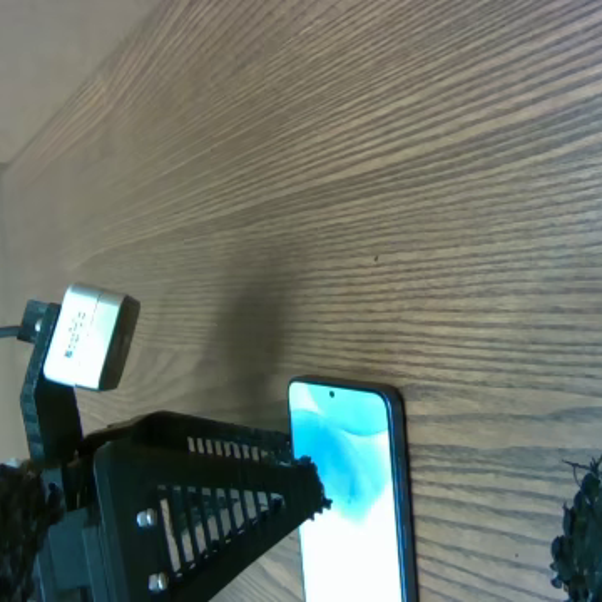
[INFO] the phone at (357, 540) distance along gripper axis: 11 cm.
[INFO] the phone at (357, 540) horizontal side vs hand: Right.
